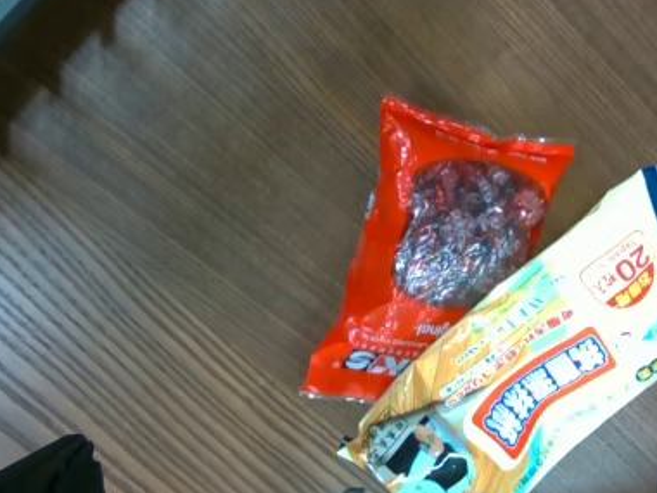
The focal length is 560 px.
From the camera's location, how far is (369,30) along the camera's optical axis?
291 mm

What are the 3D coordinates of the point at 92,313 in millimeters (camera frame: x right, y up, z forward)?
(-121, -35, 300)

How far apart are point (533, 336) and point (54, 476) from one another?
240 mm

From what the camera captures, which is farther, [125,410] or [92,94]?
[125,410]

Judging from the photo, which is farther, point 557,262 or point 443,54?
point 443,54

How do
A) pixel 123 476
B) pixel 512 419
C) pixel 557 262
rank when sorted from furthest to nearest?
pixel 123 476, pixel 512 419, pixel 557 262

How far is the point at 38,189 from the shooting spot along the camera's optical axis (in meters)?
0.289

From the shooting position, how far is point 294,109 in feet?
0.962

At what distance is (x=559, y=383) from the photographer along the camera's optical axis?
0.292 m

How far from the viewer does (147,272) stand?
299 mm

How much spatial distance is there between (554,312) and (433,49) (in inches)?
5.91

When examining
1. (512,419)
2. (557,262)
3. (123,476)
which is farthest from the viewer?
(123,476)

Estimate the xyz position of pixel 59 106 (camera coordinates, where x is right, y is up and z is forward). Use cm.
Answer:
(-12.8, 6.7, 28.4)

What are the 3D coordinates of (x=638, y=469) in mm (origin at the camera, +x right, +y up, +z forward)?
(204, -147, 345)

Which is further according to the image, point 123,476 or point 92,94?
point 123,476

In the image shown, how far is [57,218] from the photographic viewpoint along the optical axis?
0.956 feet

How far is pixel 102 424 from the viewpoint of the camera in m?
0.310

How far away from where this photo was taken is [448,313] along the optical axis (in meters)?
0.283

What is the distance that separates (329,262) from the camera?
0.307 m

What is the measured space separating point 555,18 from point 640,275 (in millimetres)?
146

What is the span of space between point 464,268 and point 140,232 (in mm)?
165

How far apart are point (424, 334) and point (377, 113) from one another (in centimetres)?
11.8

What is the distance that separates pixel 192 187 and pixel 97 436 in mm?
144
